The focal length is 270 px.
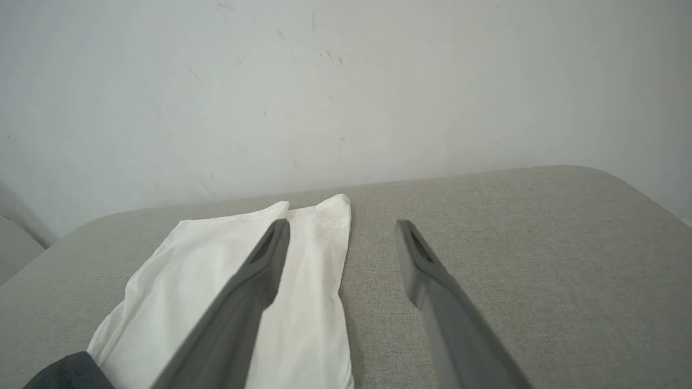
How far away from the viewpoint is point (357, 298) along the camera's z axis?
0.267 m

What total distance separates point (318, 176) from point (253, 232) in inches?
10.88

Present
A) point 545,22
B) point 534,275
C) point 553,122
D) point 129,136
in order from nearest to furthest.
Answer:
1. point 534,275
2. point 545,22
3. point 553,122
4. point 129,136

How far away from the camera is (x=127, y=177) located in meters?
0.713

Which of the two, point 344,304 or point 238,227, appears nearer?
point 344,304

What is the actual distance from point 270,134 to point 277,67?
143mm

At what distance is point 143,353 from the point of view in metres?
0.255

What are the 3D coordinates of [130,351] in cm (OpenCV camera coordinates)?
(-21.7, 16.1, 26.1)

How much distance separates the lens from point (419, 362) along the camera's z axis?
0.211 meters

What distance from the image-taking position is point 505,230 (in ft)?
1.026

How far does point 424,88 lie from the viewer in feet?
1.645

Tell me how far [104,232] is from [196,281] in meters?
0.352

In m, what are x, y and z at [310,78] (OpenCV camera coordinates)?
(-0.065, -0.221, 0.513)

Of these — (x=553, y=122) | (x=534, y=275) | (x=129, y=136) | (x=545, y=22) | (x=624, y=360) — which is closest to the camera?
(x=624, y=360)

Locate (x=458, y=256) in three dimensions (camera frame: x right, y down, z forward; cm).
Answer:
(12.5, 7.0, 29.0)

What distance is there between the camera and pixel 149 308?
11.80 inches

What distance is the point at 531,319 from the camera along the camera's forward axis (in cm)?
22.3

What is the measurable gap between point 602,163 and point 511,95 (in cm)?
26.5

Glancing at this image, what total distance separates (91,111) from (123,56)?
0.616ft

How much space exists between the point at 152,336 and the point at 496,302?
1.121 ft

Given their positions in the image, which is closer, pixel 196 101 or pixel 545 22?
pixel 545 22

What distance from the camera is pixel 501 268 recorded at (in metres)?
0.269

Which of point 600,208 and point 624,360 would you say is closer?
point 624,360
